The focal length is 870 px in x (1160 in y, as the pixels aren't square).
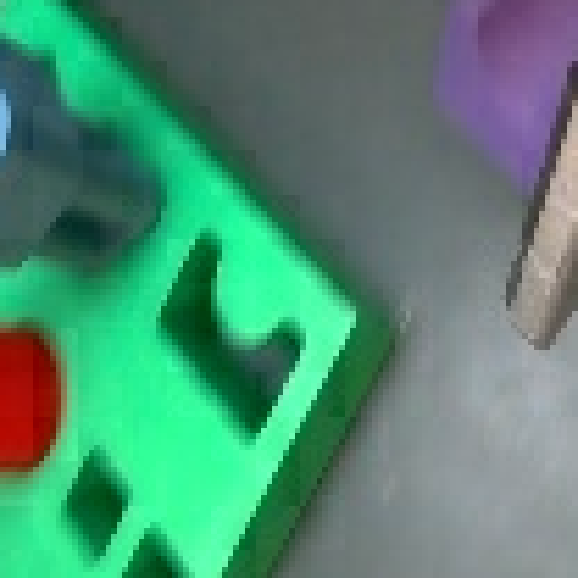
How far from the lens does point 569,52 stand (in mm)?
264

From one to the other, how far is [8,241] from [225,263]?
0.088 meters

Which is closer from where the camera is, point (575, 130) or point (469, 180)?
point (575, 130)

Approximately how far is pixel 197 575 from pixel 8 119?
6.13 inches

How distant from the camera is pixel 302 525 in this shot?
0.389m

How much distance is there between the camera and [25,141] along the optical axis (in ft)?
0.963

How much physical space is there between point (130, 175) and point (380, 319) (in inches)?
4.50

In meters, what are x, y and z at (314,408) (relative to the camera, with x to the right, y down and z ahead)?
(0.010, 0.035, 0.343)

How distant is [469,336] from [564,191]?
250mm

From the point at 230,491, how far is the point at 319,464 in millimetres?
44

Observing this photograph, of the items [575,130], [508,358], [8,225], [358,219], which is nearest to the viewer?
[575,130]

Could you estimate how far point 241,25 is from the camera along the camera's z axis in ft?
1.401

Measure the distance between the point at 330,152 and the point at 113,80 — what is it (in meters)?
0.102

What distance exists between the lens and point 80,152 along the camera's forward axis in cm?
32.1

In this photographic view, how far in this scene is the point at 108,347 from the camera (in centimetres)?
38.3

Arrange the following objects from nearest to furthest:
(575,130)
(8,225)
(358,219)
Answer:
(575,130), (8,225), (358,219)

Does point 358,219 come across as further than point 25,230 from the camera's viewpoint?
Yes

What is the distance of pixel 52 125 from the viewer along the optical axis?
12.15 inches

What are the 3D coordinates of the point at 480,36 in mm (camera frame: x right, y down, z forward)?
(56, -55, 252)

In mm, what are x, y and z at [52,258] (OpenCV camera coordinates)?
(-98, -10, 362)

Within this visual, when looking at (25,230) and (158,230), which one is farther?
(158,230)

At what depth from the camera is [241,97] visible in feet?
1.388

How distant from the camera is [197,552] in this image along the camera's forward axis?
354mm
